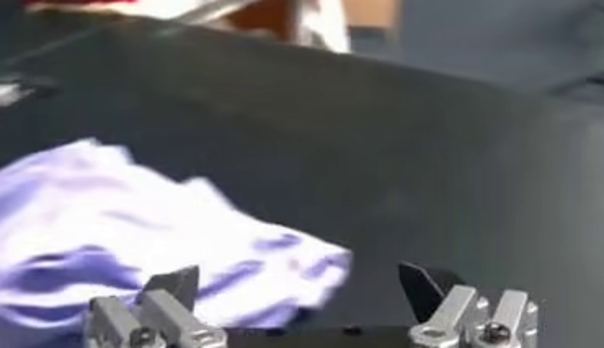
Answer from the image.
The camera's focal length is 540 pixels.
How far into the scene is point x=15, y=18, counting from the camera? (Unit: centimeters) Depth: 89.6 cm.
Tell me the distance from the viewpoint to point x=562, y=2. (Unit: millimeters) 3290 mm or so.
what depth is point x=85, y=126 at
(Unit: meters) About 0.557 m.
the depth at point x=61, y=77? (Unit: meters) Estimated at 0.669 m.
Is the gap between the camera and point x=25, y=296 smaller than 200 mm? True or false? False.
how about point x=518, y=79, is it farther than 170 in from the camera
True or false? False.
